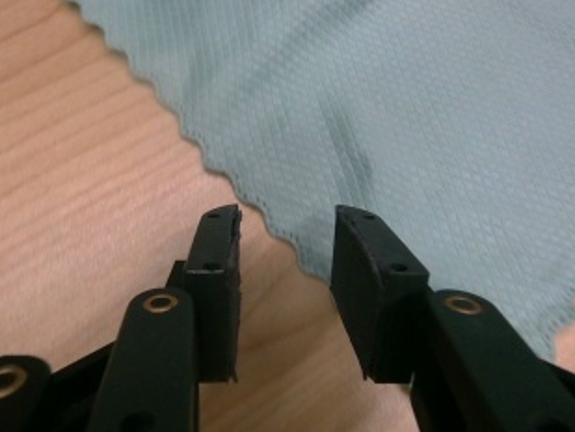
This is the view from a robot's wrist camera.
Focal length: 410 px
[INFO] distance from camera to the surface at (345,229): 8.9 centimeters
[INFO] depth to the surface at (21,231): 10.8 centimeters
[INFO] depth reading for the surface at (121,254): 11.0 centimeters
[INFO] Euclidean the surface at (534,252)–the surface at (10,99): 16.7 centimeters
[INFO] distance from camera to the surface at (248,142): 12.5 centimeters
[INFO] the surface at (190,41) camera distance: 13.5 centimeters
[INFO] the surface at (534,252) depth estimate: 12.4 centimeters
